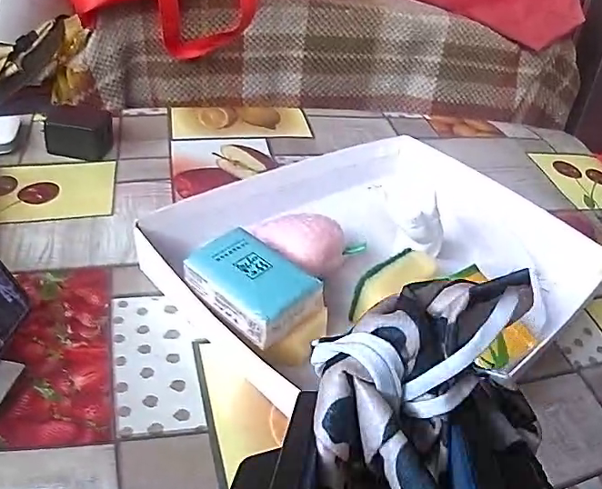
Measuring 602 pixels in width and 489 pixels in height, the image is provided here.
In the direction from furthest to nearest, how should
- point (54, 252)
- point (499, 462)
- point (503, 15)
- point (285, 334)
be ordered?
point (503, 15) → point (54, 252) → point (285, 334) → point (499, 462)

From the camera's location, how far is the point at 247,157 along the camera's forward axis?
22.66 inches

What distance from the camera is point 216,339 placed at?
0.34m

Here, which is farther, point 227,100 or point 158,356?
point 227,100

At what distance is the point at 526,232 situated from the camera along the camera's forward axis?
48.7 centimetres

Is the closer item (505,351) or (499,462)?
(499,462)

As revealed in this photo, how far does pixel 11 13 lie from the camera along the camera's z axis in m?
0.69

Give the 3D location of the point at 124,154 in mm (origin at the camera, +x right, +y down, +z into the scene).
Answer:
(-184, -94, 554)

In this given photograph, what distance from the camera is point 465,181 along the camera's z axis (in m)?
0.53

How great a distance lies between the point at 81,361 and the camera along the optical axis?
13.08 inches

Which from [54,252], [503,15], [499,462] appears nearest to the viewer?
[499,462]

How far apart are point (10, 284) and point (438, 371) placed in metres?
0.32

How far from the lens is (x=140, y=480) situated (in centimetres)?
27.2

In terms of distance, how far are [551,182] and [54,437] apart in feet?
1.91

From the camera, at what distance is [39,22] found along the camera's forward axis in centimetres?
73.3

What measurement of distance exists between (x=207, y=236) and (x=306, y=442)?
1.189 feet

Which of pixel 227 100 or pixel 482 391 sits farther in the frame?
pixel 227 100

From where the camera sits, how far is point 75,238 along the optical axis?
1.421 feet

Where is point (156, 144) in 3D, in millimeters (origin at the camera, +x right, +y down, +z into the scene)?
(-155, -107, 577)

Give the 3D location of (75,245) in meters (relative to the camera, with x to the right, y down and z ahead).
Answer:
(-0.181, -0.001, 0.424)

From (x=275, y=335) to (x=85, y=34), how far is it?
62.0 centimetres

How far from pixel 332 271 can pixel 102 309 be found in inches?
6.55

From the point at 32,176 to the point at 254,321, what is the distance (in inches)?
12.68
